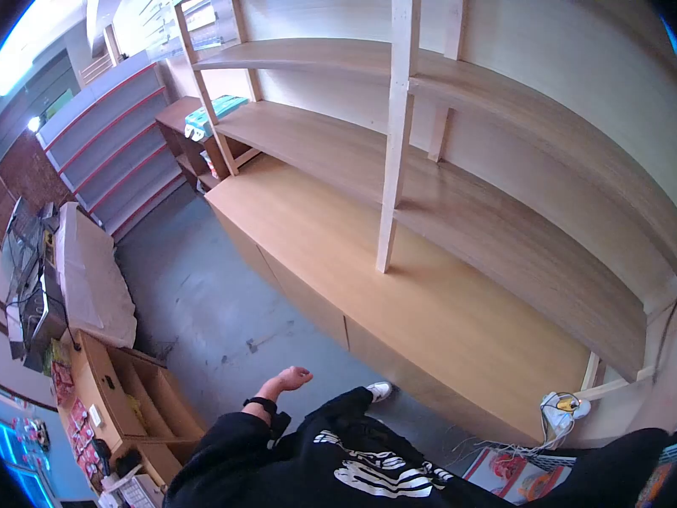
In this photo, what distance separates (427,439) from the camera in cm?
127.0

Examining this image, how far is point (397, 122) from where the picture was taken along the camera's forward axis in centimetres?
44.4

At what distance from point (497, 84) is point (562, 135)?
188mm

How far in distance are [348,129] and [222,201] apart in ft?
2.46

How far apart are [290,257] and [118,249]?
8.873 ft

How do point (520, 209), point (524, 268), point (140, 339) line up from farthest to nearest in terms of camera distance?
1. point (140, 339)
2. point (520, 209)
3. point (524, 268)

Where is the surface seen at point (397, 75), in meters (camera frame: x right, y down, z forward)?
(0.101, -0.309, 0.363)

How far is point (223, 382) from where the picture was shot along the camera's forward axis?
1.46 m

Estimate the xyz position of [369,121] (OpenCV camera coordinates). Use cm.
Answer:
(11.1, -48.5, 85.8)

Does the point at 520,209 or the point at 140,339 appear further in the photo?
the point at 140,339

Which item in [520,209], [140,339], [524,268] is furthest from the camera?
[140,339]

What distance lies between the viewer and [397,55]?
1.088ft

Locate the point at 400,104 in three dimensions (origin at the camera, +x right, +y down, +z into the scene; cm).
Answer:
(11.2, -27.2, 40.8)

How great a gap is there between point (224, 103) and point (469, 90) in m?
1.38

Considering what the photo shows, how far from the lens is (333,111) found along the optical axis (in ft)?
3.05

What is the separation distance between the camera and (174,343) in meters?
1.60

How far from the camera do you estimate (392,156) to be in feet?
1.69

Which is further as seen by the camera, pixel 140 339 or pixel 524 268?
pixel 140 339

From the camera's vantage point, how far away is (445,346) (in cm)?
76.2

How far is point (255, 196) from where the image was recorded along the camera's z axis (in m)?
1.24

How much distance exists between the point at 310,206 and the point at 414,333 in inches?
27.22

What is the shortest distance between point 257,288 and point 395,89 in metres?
1.84
